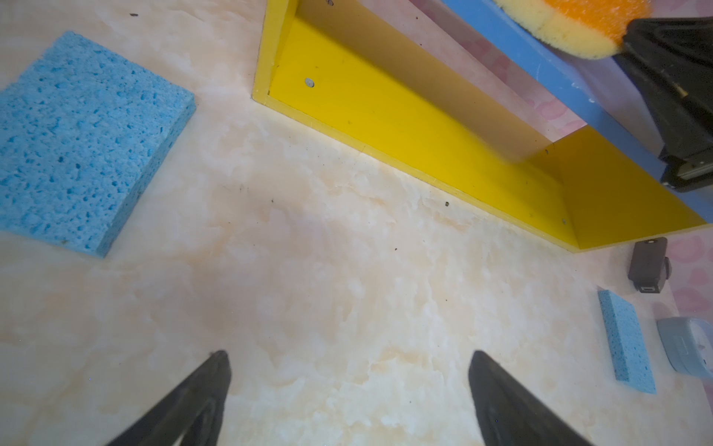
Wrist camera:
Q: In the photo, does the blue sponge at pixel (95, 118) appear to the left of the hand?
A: yep
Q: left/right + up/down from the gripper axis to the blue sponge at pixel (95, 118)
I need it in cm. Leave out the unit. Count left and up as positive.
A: (15.1, 7.3)
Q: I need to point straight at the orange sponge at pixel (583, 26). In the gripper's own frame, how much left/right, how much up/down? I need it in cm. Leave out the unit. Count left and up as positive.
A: (-14.9, 12.0)
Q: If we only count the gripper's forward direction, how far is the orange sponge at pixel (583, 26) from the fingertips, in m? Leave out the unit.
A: 0.126
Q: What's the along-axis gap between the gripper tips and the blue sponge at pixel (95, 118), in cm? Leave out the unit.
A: 10.2
